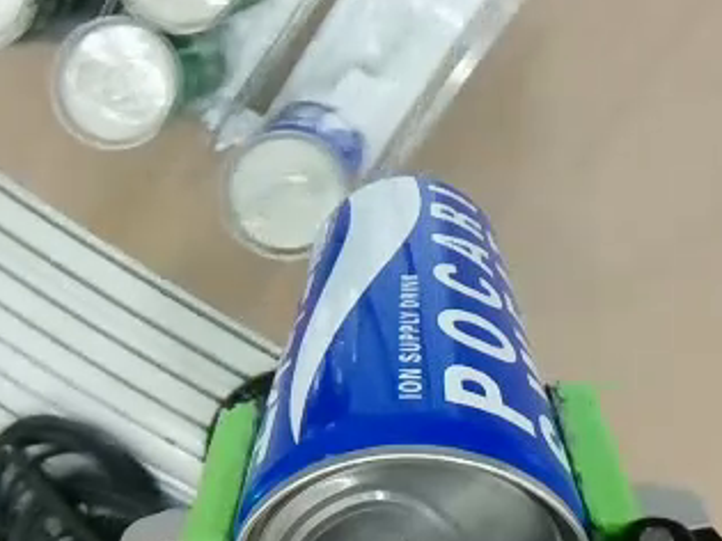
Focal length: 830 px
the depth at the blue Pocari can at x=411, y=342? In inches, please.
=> Roughly 5.0 in from the viewpoint.
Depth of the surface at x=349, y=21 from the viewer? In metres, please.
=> Close to 0.423 m.
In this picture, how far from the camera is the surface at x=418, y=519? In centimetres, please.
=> Depth: 10.6 cm.
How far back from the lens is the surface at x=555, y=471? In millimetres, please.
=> Maybe 107 mm.
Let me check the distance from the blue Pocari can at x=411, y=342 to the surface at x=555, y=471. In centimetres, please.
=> 3.2 cm or so.
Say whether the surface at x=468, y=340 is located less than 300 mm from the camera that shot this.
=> Yes
